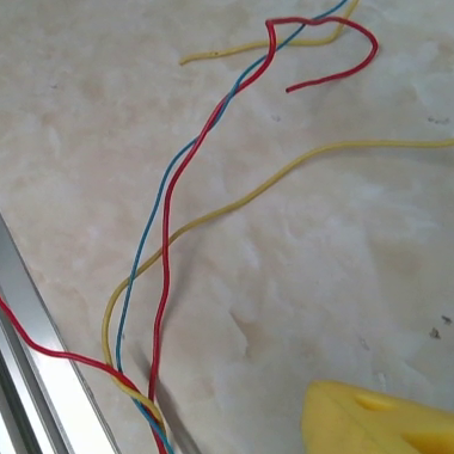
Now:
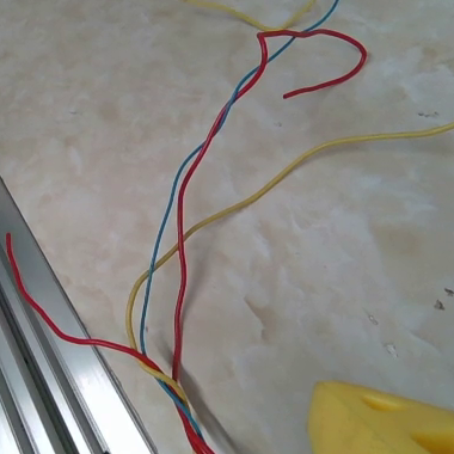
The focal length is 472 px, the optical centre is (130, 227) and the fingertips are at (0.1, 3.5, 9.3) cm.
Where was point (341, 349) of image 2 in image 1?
[328, 374]
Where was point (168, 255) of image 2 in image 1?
[151, 260]
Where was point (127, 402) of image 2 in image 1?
[99, 412]
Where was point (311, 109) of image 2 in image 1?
[313, 104]
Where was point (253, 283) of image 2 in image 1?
[240, 294]
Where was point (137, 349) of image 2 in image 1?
[114, 365]
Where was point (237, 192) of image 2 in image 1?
[228, 192]
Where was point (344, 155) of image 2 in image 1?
[346, 160]
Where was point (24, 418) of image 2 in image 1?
out of view
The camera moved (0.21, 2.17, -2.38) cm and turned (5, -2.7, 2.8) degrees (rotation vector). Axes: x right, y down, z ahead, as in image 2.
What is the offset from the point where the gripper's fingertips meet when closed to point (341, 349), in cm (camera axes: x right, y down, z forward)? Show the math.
Same point in image 1: (328, 374)
Lens distortion: small
Without the rotation = (328, 374) rotated by (-5, 2.7, -2.8) degrees = (370, 413)
Parallax in y = 413 - 349 = 64 px
Pixels from centre = 413 - 227 = 186 px
Depth = (focal length * move down - pixels from centre * move ahead) / parallax = (472 * 2.17 - 186 * (-2.38)) / 64 = (1024.24 - (-442.68)) / 64 = 1466.92 / 64 = 22.9 cm
Right of the camera ~ 10.3 cm
Down from the camera ~ 6.0 cm
Offset = (right, down, depth) - fingertips = (10.3, 6.0, 22.9) - (0.1, 3.5, 9.3) = (10.2, 2.5, 13.6) cm
Would the fingertips close on that exact spot? no
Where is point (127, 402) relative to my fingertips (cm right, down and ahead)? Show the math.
Same point in image 1: (99, 412)
Lens distortion: small
Without the rotation = (99, 412) rotated by (-5, 2.7, -2.8) degrees = (131, 462)
Parallax in y = 462 - 402 = 60 px
Pixels from centre = 462 - 227 = 235 px
Depth = (focal length * move down - pixels from centre * move ahead) / parallax = (472 * 2.17 - 235 * (-2.38)) / 60 = (1024.24 - (-559.3)) / 60 = 1583.54 / 60 = 26.4 cm
Right of the camera = (x - centre x) * depth / focal length = (127 - 130) * 26.4 / 472 = -0.2 cm
Down from the camera = (y - centre y) * depth / focal length = (402 - 227) * 26.4 / 472 = 9.8 cm
Offset = (right, down, depth) - fingertips = (-0.2, 9.8, 26.4) - (0.1, 3.5, 9.3) = (-0.3, 6.3, 17.1) cm
Would the fingertips close on that exact spot? no
